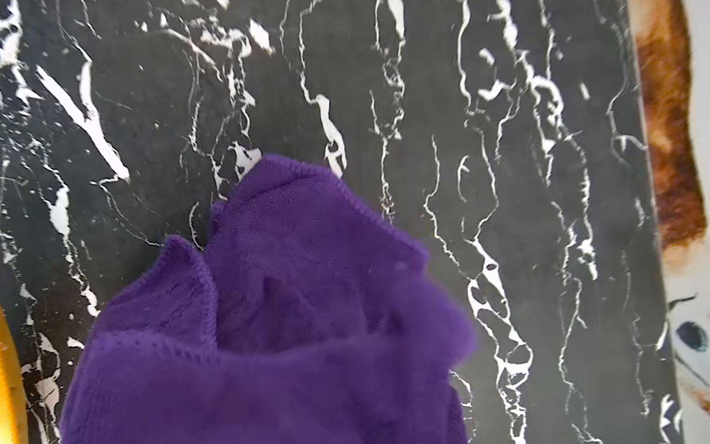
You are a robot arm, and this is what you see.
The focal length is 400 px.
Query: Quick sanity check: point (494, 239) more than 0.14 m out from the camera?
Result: yep
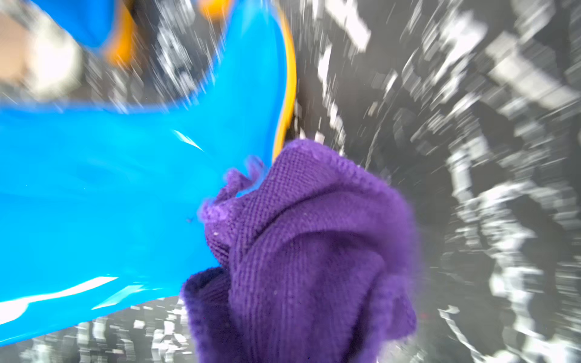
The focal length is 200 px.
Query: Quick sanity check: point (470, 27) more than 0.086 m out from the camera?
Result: yep
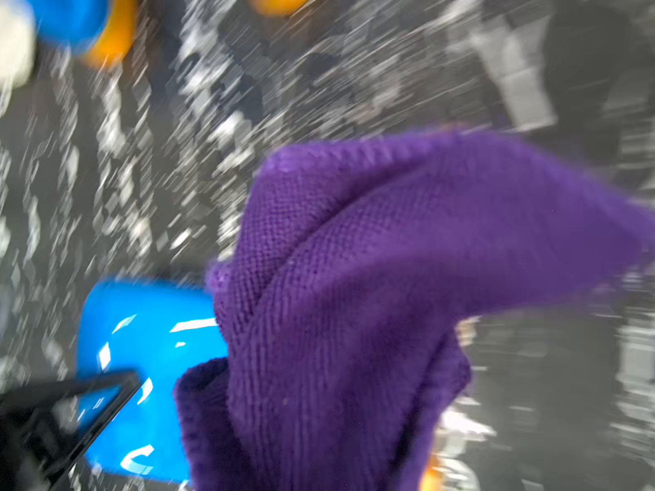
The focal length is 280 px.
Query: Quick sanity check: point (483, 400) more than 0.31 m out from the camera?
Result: nope
